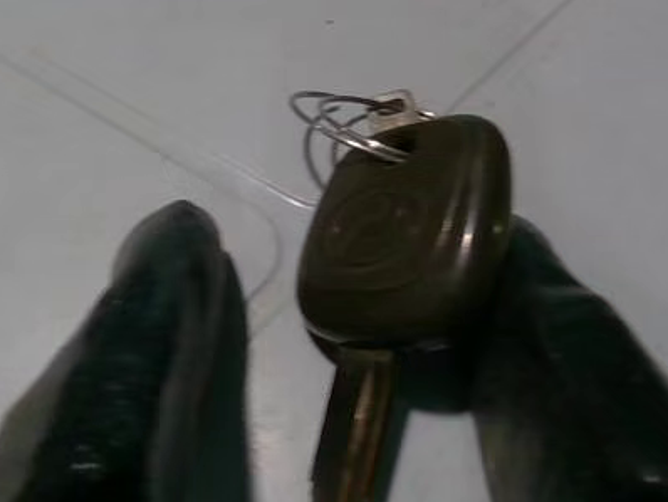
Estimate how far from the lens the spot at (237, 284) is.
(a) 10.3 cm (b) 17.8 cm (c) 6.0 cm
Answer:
a
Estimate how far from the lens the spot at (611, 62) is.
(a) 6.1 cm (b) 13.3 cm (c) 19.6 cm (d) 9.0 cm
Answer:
b
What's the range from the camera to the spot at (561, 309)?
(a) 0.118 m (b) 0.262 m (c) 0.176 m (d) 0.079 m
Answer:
d
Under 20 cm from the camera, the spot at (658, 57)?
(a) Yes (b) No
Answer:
a
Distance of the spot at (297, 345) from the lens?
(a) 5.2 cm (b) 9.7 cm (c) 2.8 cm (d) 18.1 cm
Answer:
b
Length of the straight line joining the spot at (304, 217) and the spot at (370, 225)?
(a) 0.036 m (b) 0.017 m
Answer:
b
